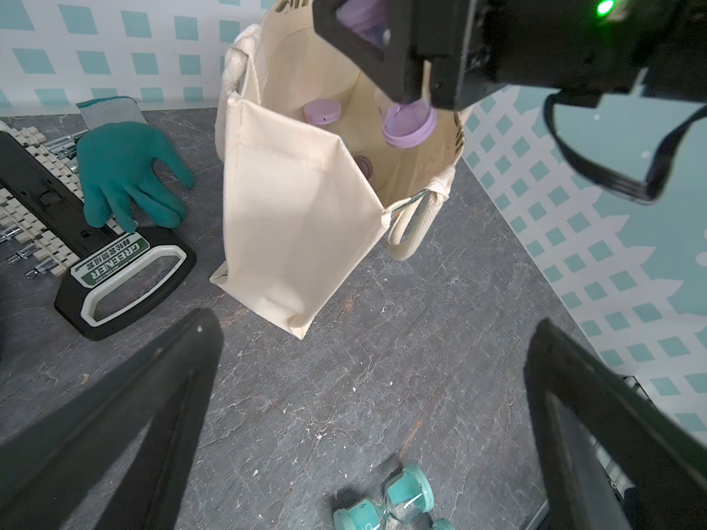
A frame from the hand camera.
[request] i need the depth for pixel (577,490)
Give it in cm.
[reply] around 7 cm
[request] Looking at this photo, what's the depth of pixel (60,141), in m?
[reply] around 0.36 m
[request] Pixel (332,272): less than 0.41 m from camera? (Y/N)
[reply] Y
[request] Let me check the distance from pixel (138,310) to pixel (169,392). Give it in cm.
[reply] around 30 cm
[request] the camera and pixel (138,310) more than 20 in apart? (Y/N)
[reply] N
